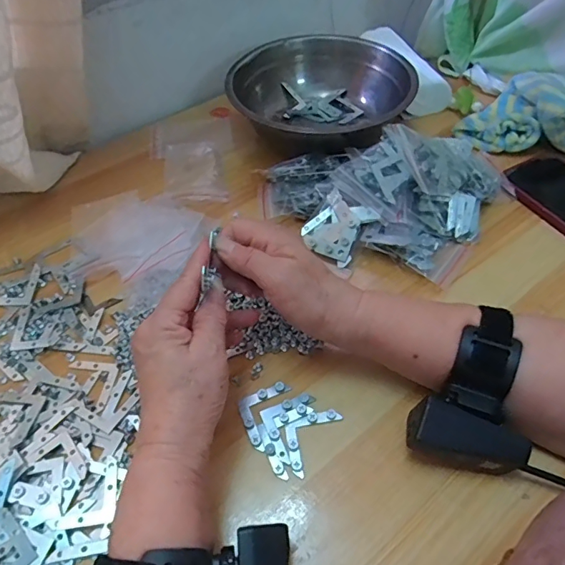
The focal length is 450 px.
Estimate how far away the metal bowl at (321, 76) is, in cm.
54.0
